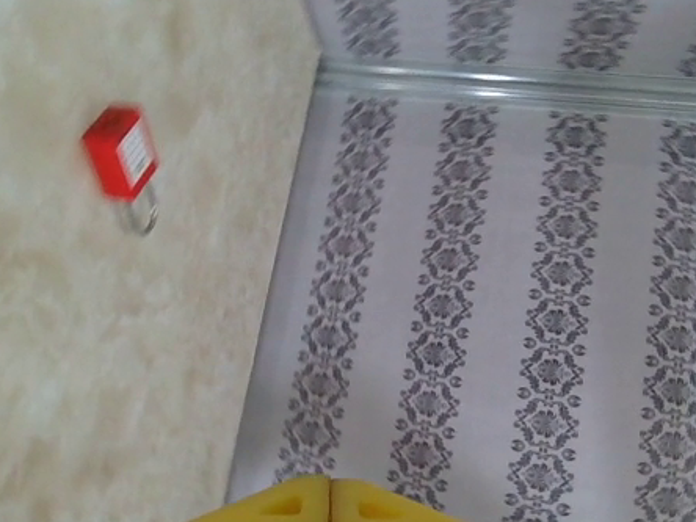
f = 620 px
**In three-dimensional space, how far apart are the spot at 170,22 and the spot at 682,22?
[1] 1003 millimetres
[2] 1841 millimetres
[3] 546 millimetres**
[3] 546 millimetres

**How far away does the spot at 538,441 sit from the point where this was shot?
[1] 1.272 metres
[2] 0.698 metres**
[2] 0.698 metres

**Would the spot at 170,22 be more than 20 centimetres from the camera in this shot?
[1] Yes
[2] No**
[1] Yes

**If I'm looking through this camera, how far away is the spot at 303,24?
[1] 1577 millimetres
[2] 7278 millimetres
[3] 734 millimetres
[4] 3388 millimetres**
[3] 734 millimetres

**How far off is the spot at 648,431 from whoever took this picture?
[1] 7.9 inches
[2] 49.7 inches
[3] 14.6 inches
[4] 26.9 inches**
[4] 26.9 inches

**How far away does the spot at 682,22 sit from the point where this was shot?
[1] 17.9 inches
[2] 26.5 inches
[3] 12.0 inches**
[2] 26.5 inches

